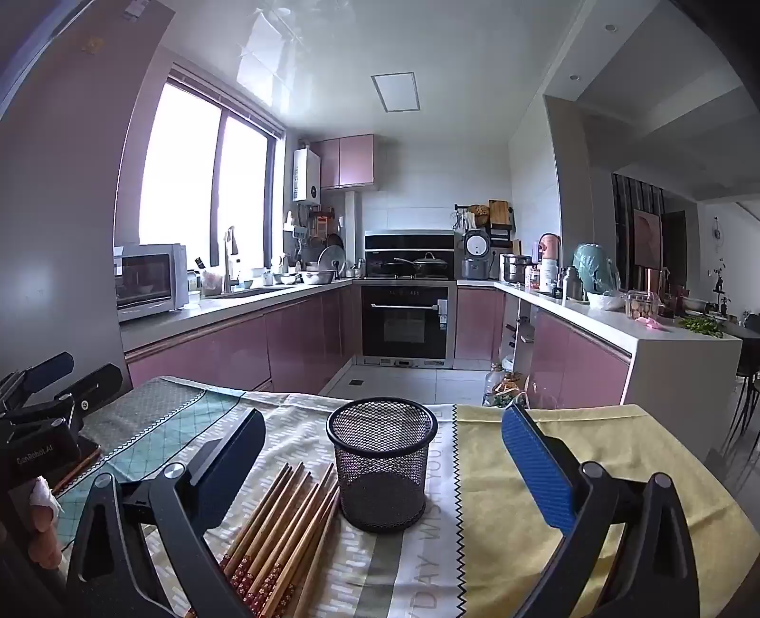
1. Tell me how wide the oven near (403,323) is. Measure in m. Round it. Tell me briefly.
In reality, the oven near (403,323) is 0.8m wide.
2. Report the depth value at the chopsticks near (285,523). Measure in m. Round it. Tell me briefly.
The z-distance from the camera to the chopsticks near (285,523) is 0.2m.
